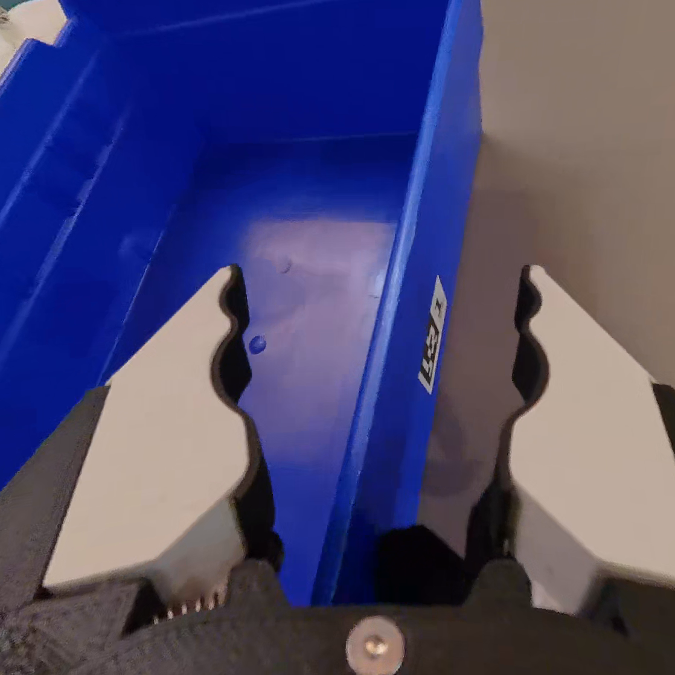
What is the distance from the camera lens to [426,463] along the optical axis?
0.193 metres

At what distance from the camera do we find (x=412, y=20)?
0.202 meters

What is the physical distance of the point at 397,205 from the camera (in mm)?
243

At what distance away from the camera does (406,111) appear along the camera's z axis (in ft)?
0.804

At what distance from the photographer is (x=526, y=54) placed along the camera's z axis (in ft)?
0.825

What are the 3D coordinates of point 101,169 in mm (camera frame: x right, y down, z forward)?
(-121, -89, 263)

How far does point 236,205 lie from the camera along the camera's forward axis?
28.7 centimetres

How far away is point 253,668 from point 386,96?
0.249 meters

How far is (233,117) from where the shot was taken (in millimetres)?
289

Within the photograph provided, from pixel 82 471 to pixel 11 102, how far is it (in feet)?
0.732

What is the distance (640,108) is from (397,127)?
120mm

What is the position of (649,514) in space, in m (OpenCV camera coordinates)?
(0.043, 0.024, 0.064)

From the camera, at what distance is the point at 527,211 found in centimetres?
21.7

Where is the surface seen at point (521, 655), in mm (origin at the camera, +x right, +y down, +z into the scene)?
(19, 32, 49)

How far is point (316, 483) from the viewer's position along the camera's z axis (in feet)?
0.675
